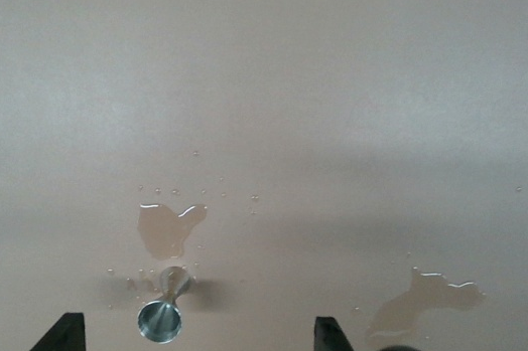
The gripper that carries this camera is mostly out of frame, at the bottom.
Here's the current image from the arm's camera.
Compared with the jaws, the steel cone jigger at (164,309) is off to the left.
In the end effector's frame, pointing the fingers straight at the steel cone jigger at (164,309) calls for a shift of 5.7 centimeters to the left and 9.7 centimeters down.
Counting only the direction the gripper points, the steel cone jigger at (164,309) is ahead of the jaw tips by 26.5 centimeters.
